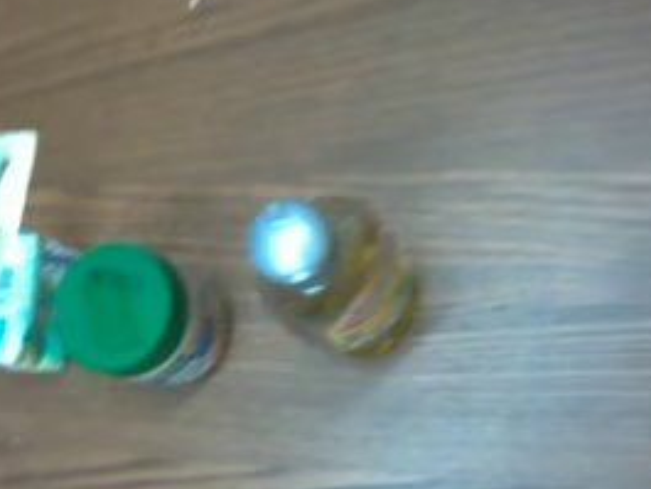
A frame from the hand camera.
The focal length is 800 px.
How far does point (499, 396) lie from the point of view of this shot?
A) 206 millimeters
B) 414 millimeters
B
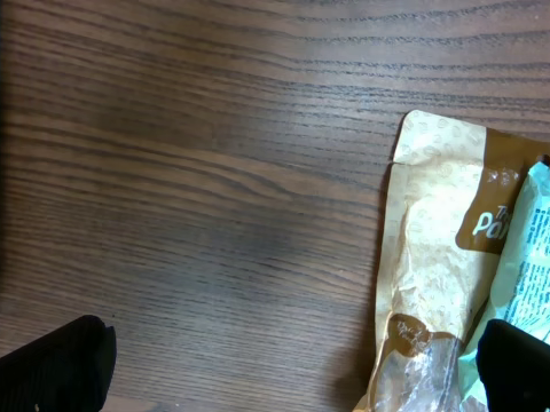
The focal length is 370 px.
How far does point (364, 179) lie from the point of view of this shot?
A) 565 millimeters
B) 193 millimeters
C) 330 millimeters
B
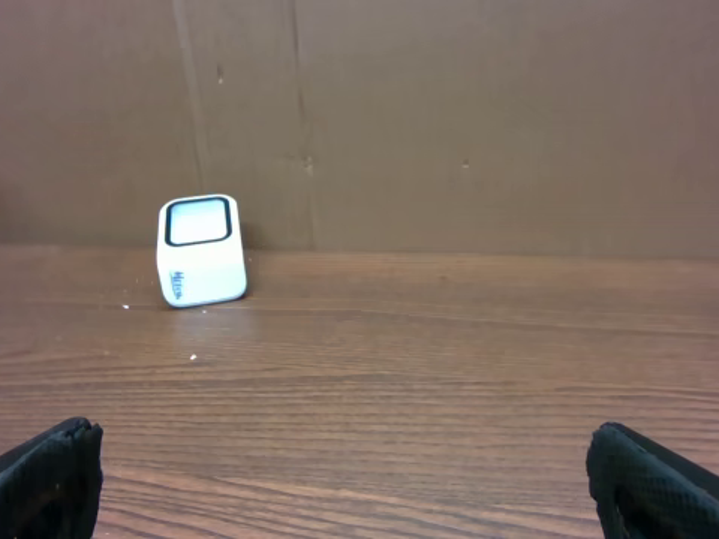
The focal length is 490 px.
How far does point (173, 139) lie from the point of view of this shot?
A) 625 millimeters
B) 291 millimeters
A
